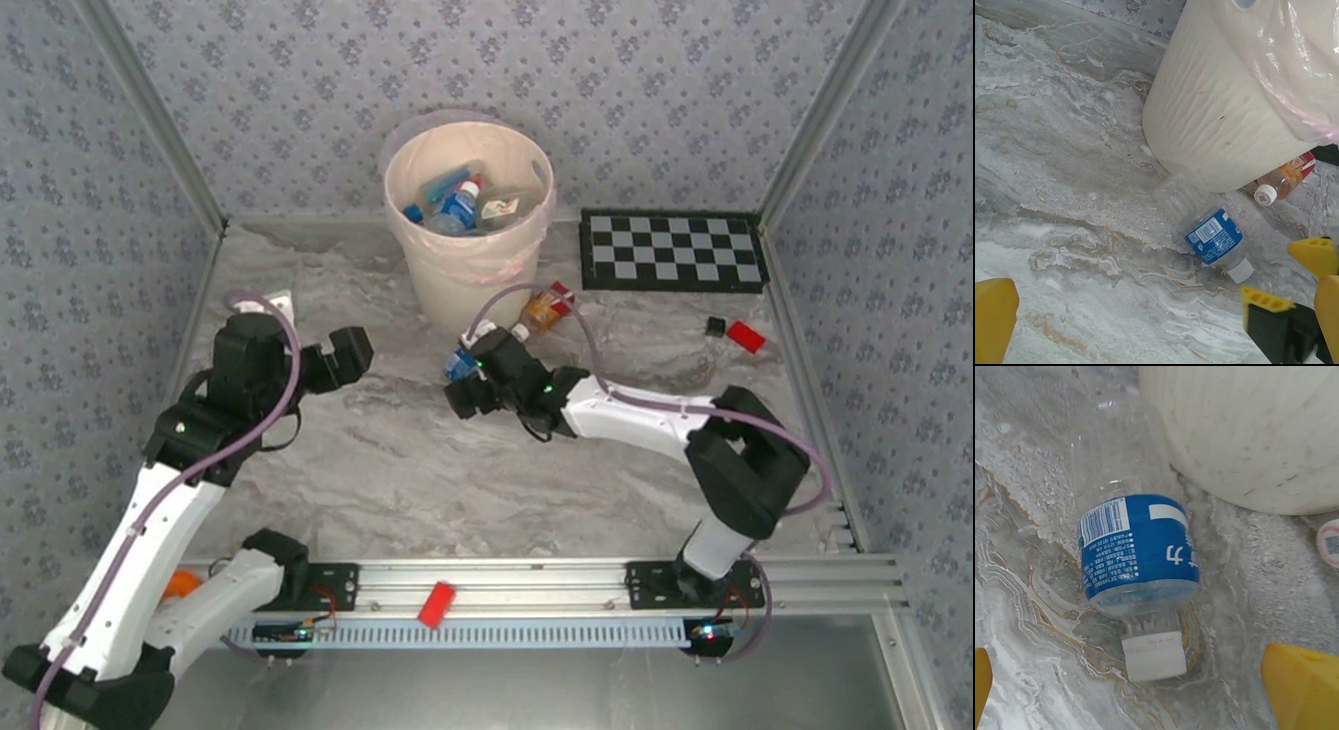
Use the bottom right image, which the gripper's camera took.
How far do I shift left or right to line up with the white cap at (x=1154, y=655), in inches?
From here, 0.5 in to the right.
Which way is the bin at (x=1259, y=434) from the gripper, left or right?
Pretty sure it's right.
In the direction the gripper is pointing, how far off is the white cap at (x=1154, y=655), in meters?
0.036 m ahead.
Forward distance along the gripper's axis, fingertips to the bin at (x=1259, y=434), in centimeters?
Looks like 8.7 cm.
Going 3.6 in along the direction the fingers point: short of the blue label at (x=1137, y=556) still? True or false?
false
